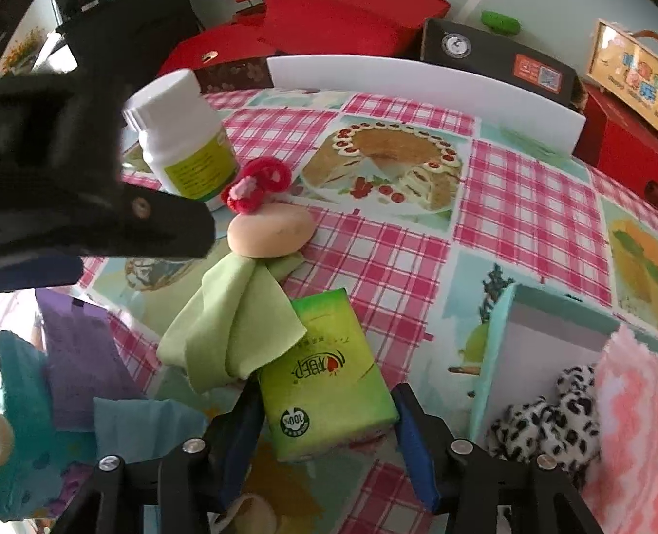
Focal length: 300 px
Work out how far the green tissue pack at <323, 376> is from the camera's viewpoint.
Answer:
Estimated at 10.6 cm.
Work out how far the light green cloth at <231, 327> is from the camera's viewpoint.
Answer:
Estimated at 11.6 cm.
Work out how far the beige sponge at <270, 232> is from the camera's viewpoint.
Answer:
Estimated at 15.7 cm.
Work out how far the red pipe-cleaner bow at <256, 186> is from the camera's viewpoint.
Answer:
Estimated at 17.3 cm.
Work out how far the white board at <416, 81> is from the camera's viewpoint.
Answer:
Estimated at 28.9 cm.
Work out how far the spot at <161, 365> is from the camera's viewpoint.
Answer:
Estimated at 14.4 cm.
